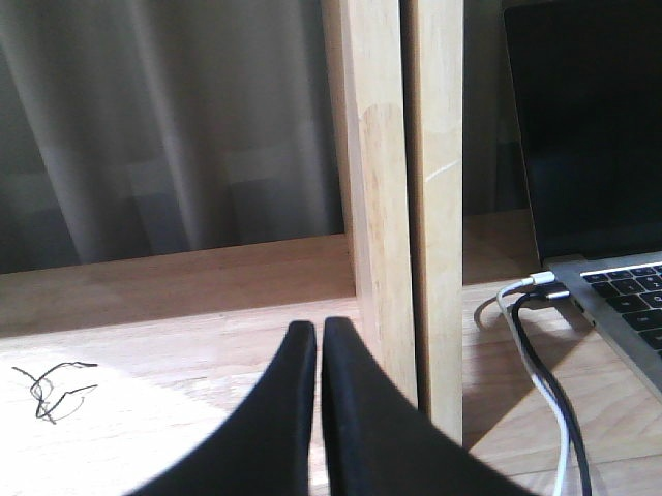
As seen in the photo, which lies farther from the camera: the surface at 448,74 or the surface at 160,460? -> The surface at 160,460.
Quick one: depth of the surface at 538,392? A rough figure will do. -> Around 324mm.
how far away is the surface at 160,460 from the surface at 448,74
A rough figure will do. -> Around 276mm.
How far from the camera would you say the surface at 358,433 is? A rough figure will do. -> Around 72mm.
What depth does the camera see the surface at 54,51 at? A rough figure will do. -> Around 535mm.
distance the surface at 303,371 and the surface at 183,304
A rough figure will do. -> Around 402mm.
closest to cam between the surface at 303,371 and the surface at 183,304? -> The surface at 303,371.
